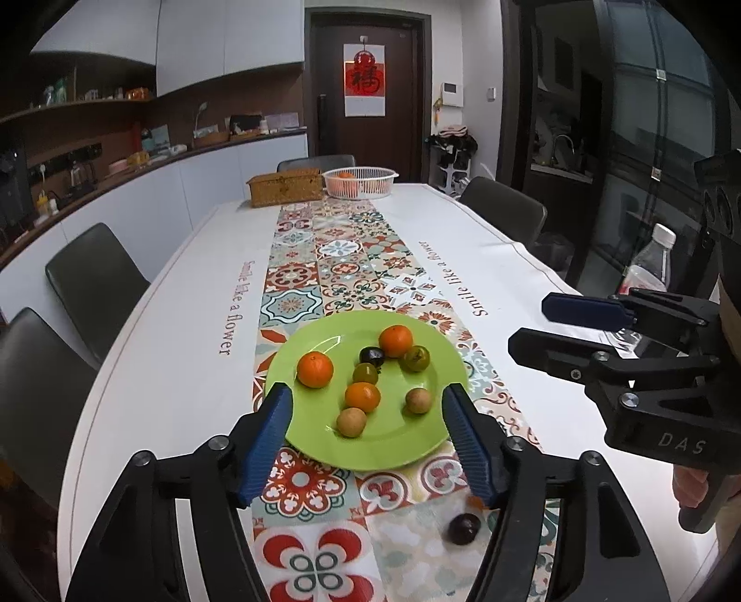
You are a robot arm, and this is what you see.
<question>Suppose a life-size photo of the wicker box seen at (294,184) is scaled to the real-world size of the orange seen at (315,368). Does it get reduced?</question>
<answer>yes</answer>
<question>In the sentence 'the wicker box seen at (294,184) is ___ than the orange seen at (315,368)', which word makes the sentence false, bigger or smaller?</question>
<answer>smaller</answer>
